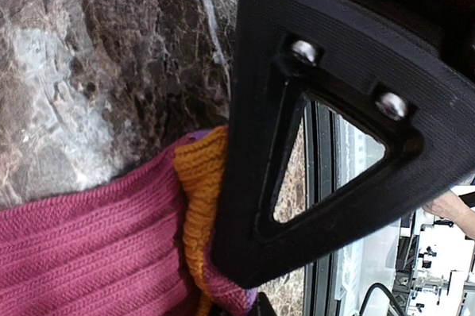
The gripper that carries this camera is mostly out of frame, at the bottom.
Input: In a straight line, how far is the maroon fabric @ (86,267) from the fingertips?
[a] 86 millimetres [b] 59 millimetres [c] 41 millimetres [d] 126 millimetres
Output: b
